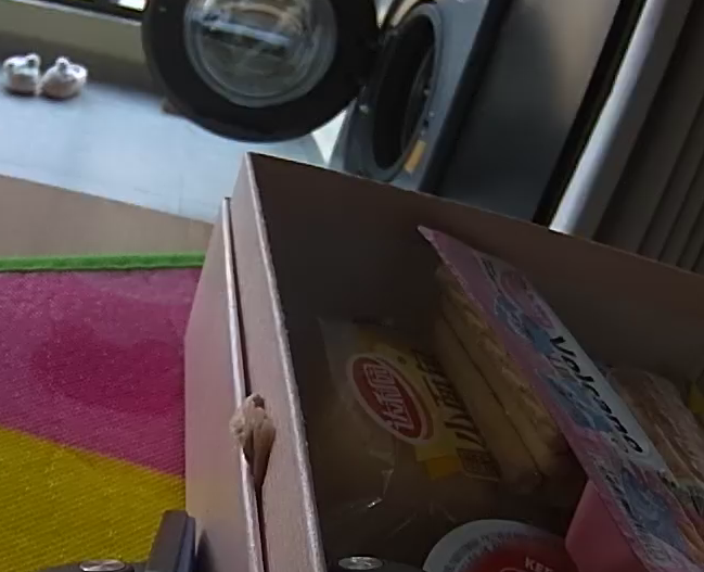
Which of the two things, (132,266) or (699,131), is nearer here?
(132,266)

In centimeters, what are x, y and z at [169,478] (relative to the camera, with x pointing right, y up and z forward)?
(-4.5, -4.8, 19.5)

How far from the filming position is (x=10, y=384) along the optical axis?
0.201 meters

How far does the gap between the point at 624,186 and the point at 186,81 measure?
42.90 inches

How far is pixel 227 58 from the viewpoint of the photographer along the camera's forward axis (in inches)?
68.81

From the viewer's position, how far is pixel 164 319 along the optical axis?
26.3 cm

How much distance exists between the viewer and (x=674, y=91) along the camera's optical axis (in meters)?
0.819

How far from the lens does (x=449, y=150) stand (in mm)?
1255

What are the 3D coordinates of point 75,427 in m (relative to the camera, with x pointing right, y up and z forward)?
(-0.070, -0.036, 0.197)

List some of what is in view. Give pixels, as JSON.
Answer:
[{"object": "box", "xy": [286, 506]}]

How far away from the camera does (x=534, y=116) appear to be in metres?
1.032

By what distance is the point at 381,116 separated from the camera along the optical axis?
1.597m

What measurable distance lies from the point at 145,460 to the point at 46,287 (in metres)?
0.087

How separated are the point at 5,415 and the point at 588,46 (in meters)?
0.895

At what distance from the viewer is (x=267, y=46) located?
69.06 inches

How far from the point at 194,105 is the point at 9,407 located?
5.147 ft

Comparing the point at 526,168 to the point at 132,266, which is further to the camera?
the point at 526,168
